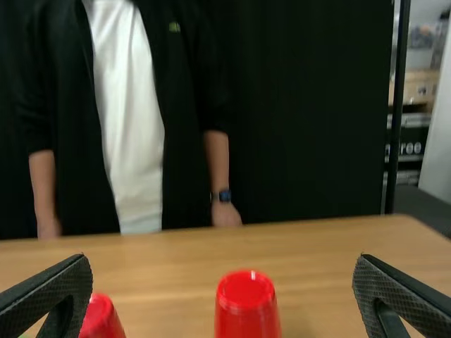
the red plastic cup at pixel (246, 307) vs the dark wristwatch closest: The red plastic cup.
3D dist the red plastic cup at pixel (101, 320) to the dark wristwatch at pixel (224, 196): 19 inches.
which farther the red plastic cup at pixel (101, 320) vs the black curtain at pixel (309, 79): The black curtain.
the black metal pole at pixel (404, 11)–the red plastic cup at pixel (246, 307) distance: 46 inches.
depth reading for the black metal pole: 37 inches.
